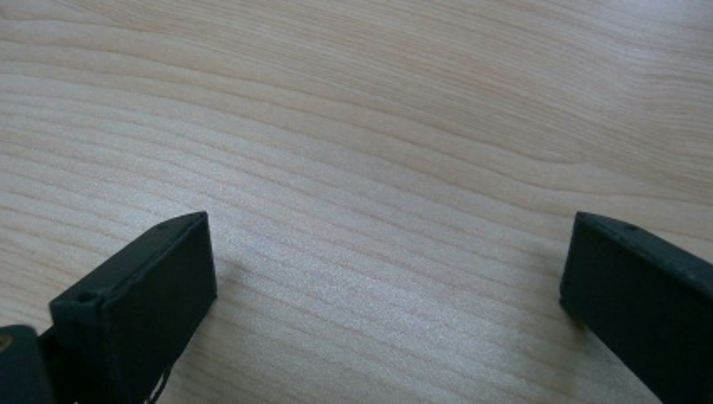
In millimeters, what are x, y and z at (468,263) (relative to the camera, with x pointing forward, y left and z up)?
(101, -31, -17)

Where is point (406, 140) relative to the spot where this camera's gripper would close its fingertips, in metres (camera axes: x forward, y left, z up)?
(0.007, -0.008, 0.026)

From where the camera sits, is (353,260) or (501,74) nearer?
(353,260)

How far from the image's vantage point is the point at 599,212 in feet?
0.353

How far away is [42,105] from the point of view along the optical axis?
126 millimetres

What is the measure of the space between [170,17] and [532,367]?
0.573 feet

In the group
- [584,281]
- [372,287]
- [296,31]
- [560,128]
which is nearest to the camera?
[584,281]

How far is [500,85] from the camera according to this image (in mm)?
130

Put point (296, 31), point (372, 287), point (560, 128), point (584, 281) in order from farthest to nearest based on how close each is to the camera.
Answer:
point (296, 31) > point (560, 128) > point (372, 287) > point (584, 281)

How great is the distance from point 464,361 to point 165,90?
5.09 inches

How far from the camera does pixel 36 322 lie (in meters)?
0.094

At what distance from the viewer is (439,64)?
13.5 centimetres

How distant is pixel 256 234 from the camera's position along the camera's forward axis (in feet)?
0.344

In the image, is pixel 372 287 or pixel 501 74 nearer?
pixel 372 287

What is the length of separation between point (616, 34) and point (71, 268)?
0.203 metres

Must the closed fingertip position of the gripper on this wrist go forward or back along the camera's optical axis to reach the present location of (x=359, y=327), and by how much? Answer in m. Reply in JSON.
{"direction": "back", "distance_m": 0.019}

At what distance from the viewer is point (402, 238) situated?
0.343 feet

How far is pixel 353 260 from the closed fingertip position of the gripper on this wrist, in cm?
1.7

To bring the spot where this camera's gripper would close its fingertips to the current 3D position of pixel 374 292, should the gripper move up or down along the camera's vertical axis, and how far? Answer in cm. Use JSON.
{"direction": "down", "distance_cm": 1.8}

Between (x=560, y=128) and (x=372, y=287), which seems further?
(x=560, y=128)

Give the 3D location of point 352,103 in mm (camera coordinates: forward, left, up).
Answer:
(126, 1, 34)

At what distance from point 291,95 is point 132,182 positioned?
58 millimetres

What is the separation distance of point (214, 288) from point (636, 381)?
4.24 inches

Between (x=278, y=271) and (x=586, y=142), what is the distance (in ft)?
0.347

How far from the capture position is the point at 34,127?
122 mm

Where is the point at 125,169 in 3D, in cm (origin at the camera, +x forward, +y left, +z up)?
(11.4, 7.3, 1.0)

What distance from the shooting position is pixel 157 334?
6.4cm
